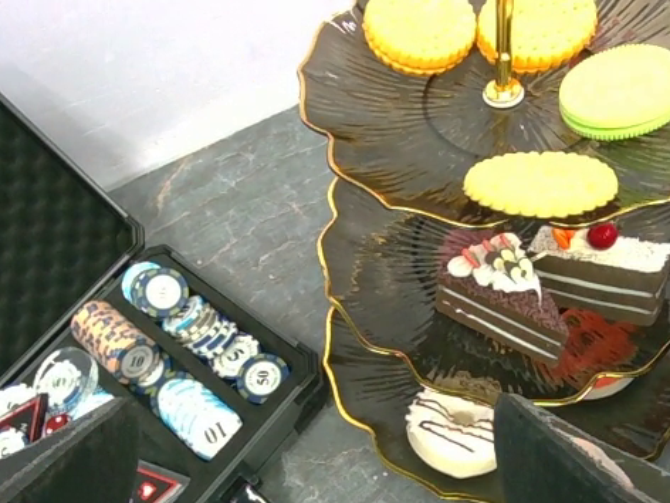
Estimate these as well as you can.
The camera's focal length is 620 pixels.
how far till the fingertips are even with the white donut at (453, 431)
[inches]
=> 5 inches
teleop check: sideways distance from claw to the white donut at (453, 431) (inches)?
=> Right 3 inches
